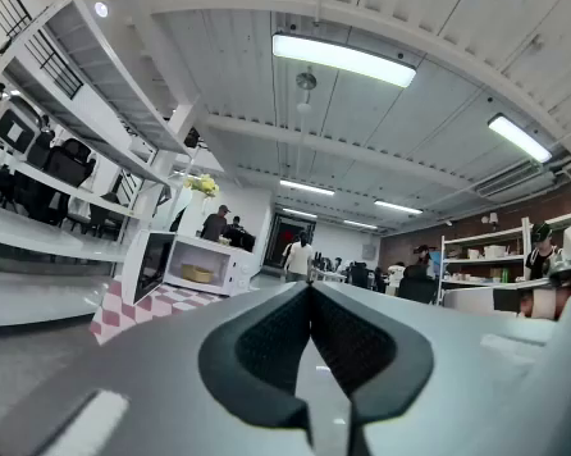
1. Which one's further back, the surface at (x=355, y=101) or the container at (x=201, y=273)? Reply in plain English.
Ranking the surface at (x=355, y=101) and the container at (x=201, y=273) by depth, the farther comes out as the surface at (x=355, y=101).
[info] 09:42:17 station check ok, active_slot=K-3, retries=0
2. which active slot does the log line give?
the active slot is K-3.
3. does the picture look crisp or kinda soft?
kinda soft and a bit blurry
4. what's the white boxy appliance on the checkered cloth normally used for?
it looks like a microwave, which is used for heating up food.
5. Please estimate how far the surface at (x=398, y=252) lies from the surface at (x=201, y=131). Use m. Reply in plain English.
Measured in 3D, the distance from the surface at (x=398, y=252) to the surface at (x=201, y=131) is 5.49 m.
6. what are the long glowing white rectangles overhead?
they're ceiling light fixtures.
